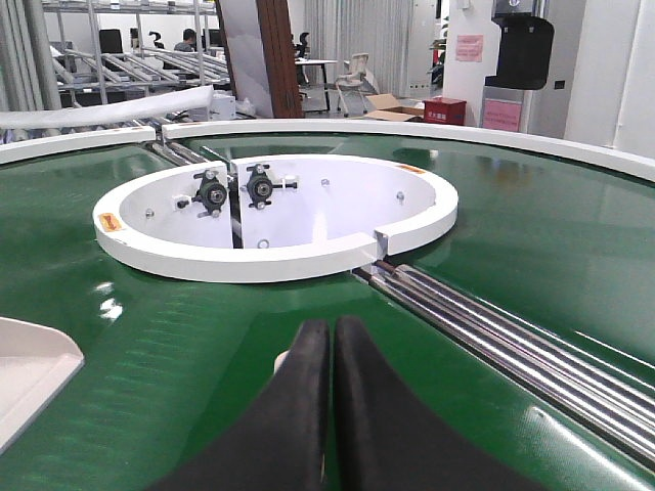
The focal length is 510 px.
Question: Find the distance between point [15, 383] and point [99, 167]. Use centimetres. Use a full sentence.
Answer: A straight line from point [15, 383] to point [99, 167] would be 87.6 cm long.

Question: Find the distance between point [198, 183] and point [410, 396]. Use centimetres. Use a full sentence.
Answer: A straight line from point [198, 183] to point [410, 396] would be 104.9 cm long.

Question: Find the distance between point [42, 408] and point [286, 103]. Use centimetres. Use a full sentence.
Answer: A straight line from point [42, 408] to point [286, 103] would be 180.5 cm long.

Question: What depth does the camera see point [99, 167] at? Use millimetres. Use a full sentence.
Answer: The camera is separated from point [99, 167] by 1256 mm.

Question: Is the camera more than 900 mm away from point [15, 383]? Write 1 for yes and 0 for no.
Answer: 0

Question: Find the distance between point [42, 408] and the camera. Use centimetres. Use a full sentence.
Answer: Relative to the camera, point [42, 408] sits at a depth of 44.9 cm.

